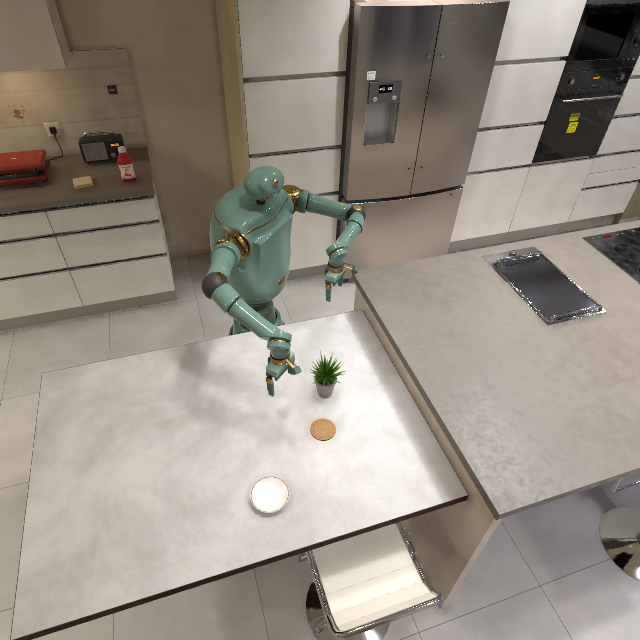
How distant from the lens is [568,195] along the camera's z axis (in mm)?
3995

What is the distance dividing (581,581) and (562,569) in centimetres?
8.5

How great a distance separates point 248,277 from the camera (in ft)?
6.745

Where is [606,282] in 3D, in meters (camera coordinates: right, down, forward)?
(1.352, -0.177, 2.292)

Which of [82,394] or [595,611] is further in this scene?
[595,611]

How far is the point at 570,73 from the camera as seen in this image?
10.624 ft

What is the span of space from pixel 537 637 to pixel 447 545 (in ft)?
2.064

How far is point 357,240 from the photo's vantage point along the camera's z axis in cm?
345.3

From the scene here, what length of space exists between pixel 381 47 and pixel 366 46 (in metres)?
0.084

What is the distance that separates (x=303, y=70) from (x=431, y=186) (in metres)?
1.155

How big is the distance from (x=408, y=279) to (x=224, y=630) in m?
1.706

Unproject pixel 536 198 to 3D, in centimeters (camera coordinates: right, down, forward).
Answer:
(174.0, -97.7, 390.4)

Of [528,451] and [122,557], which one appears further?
[528,451]

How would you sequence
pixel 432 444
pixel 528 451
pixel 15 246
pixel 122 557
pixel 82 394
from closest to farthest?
1. pixel 122 557
2. pixel 528 451
3. pixel 432 444
4. pixel 82 394
5. pixel 15 246

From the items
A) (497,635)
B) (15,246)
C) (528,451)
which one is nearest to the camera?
(528,451)

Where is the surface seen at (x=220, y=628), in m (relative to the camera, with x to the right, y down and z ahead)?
(-0.415, 1.287, 2.026)

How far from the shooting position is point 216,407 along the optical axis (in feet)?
6.146

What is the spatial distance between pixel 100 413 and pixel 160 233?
5.078 feet

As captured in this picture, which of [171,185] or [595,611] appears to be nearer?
[595,611]

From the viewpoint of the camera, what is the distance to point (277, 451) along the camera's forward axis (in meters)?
1.740

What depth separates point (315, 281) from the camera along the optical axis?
3743 mm

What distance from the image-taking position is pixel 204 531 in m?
1.524

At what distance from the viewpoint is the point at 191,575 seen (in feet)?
4.689
